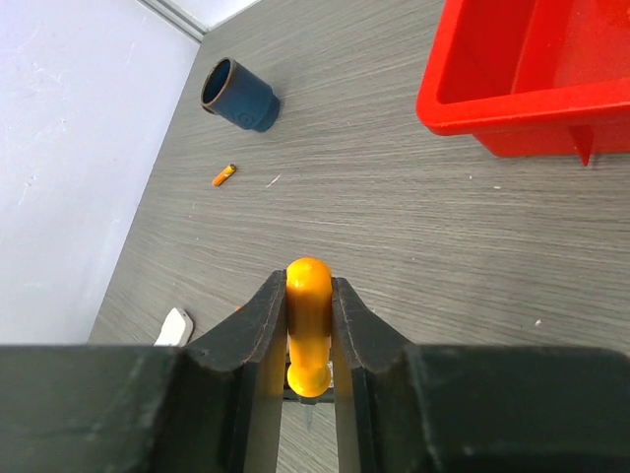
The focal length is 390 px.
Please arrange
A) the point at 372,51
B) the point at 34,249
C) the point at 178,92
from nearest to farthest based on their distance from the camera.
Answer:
the point at 372,51 → the point at 34,249 → the point at 178,92

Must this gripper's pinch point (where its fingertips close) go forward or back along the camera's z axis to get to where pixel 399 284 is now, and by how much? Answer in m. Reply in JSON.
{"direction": "forward", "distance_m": 0.135}

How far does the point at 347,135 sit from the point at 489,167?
0.15 metres

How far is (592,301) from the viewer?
0.655 ft

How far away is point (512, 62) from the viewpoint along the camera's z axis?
262mm

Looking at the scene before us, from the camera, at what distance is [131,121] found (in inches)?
30.63

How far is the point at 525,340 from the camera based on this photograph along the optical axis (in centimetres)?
21.6

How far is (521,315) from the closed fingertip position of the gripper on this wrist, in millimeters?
143

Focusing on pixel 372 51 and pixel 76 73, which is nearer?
pixel 372 51

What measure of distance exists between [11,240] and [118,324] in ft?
0.84

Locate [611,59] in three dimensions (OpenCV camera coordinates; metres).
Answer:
(0.176, -0.105, 0.228)

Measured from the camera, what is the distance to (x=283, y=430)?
1.042 feet

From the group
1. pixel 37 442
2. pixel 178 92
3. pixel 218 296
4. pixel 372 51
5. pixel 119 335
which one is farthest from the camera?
pixel 178 92

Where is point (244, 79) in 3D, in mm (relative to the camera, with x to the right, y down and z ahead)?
(-83, -180, 441)

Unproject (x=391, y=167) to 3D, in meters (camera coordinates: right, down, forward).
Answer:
(0.063, -0.058, 0.326)

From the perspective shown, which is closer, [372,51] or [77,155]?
[372,51]

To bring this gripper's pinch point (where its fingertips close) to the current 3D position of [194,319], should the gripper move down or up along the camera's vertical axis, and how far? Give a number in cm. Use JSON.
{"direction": "down", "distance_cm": 8.4}

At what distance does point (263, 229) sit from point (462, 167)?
0.23 meters

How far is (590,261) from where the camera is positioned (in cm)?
20.6

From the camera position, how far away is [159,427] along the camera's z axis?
0.03 metres

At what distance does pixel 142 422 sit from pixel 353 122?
373 mm

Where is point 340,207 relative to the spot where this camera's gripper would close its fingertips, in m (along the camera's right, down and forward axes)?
(0.024, -0.044, 0.205)

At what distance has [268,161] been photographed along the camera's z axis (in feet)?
1.53

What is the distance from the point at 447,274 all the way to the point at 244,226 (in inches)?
10.39

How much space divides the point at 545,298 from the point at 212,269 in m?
0.37

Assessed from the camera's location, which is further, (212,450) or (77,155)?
(77,155)

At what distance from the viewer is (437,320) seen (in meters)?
0.26
